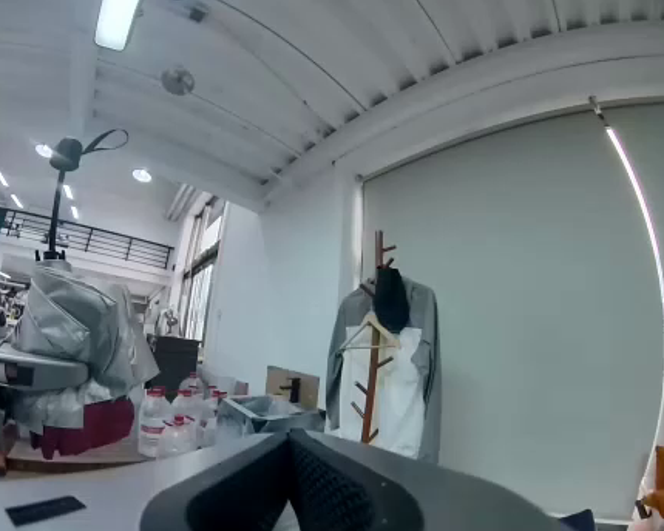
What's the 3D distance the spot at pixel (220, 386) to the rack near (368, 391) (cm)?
176.8
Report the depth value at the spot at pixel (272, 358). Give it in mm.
1777
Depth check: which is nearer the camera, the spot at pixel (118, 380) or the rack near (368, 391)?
spot at pixel (118, 380)
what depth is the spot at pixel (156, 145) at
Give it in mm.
1796
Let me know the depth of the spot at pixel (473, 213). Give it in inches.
51.3
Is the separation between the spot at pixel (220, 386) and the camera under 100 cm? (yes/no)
no
